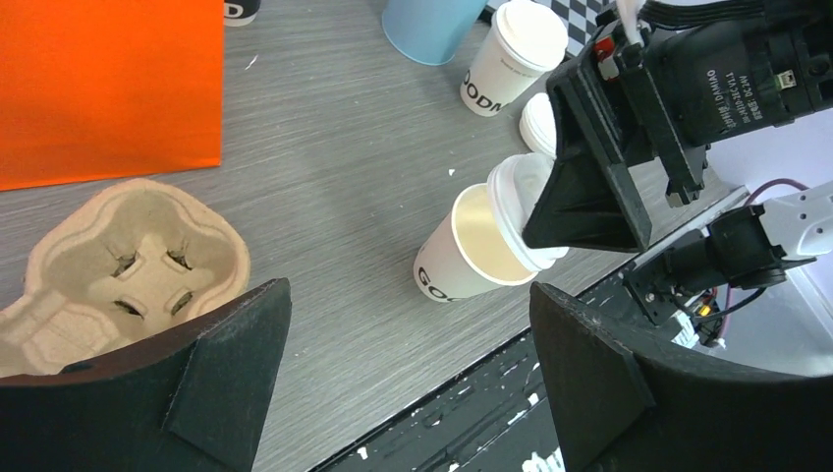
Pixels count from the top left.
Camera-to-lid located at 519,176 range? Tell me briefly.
About 292 millimetres from the camera.
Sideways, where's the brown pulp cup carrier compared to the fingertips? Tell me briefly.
189 millimetres to the left, roughly.
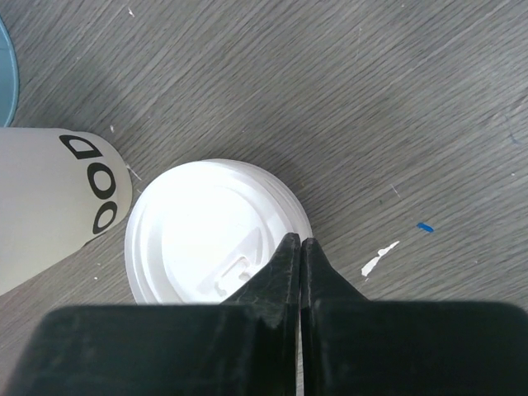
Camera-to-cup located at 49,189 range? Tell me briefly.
About 153 millimetres from the camera.
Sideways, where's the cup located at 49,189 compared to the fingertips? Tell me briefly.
109 millimetres to the left, roughly.
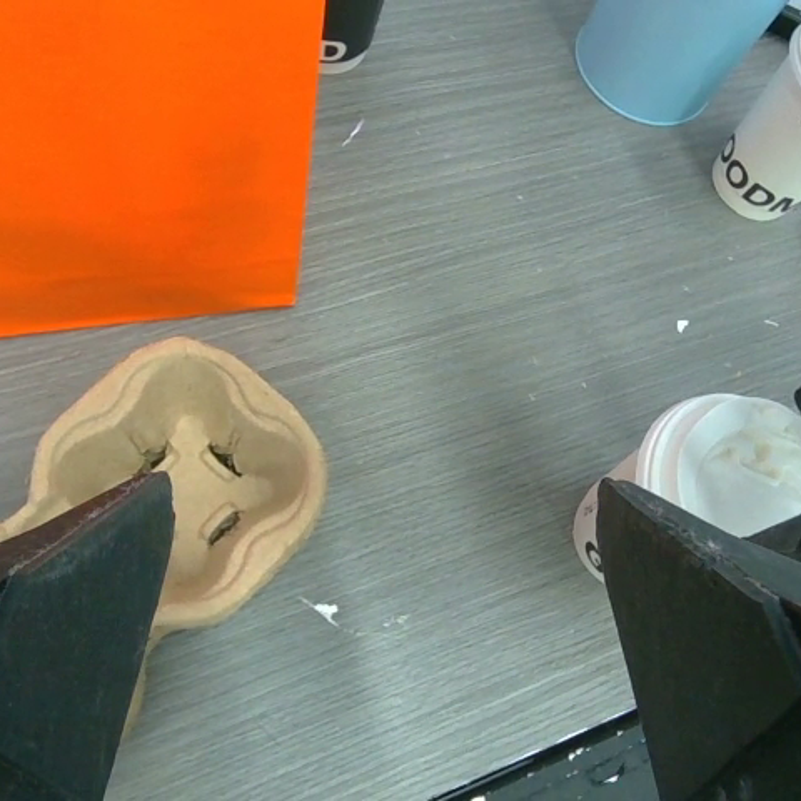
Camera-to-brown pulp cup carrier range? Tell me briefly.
About 334 millimetres from the camera.
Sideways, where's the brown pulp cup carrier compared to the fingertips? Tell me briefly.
97 millimetres to the left, roughly.
